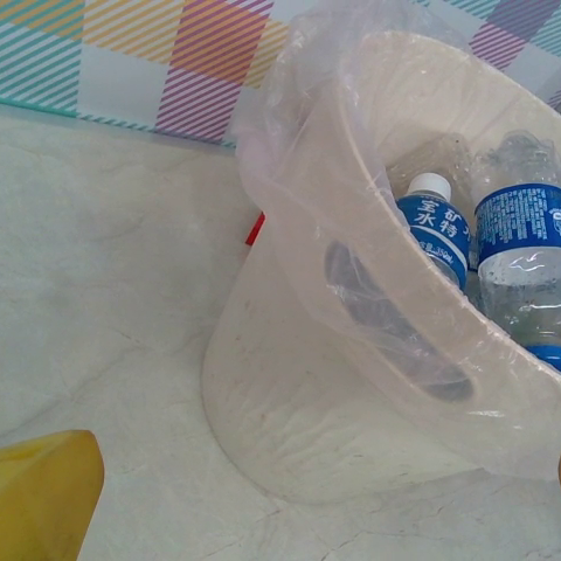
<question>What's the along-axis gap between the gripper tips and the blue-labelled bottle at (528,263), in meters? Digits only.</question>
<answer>0.165</answer>
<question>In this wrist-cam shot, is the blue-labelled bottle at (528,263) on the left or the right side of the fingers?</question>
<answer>right</answer>
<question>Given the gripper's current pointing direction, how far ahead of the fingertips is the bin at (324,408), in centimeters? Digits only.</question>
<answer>13.0</answer>
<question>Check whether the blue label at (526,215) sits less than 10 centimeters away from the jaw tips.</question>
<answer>No</answer>
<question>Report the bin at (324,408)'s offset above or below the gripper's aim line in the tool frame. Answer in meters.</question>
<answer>down 0.103</answer>
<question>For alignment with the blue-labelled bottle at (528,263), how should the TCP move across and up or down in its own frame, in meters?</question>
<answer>right 0.112 / down 0.030</answer>
